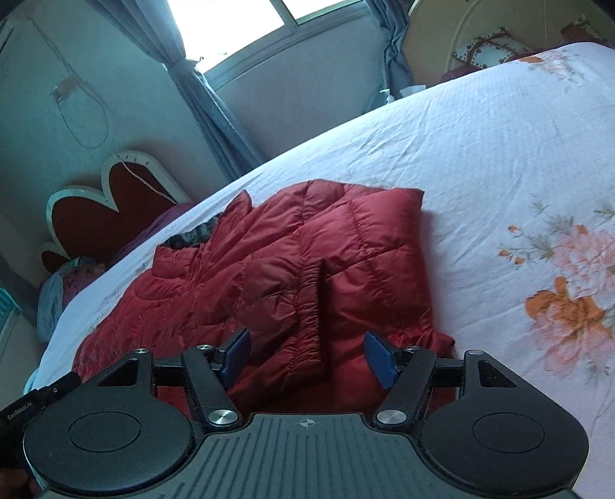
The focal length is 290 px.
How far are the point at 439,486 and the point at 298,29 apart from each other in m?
1.317

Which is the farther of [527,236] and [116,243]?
[116,243]

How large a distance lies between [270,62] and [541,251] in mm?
1206

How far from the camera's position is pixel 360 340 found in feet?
0.505

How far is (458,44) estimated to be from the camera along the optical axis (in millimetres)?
819

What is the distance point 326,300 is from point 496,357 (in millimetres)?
107

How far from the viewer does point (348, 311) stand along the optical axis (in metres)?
0.164

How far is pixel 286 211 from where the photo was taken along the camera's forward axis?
0.902 feet

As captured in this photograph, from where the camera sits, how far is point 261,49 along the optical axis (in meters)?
0.925

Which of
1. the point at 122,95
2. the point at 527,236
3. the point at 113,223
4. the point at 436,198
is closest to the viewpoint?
the point at 527,236

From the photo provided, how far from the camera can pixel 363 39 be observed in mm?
894

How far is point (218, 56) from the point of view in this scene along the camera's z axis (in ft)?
3.086

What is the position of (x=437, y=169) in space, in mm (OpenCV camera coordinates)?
(127, -95, 248)

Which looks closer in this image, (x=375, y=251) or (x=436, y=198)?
(x=375, y=251)

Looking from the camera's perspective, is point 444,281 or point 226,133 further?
point 226,133

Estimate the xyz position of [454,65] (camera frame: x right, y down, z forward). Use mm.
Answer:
(644, -881, 892)

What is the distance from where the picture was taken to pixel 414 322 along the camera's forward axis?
0.150 metres

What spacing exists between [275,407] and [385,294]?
93 mm

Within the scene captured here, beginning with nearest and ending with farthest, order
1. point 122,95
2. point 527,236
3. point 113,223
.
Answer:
point 527,236 < point 122,95 < point 113,223

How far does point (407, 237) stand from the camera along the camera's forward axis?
0.577 feet

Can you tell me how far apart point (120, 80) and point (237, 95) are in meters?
0.569

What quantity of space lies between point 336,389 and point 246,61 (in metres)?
1.258

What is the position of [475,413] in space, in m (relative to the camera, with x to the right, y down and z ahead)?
(0.040, 0.035, 0.052)
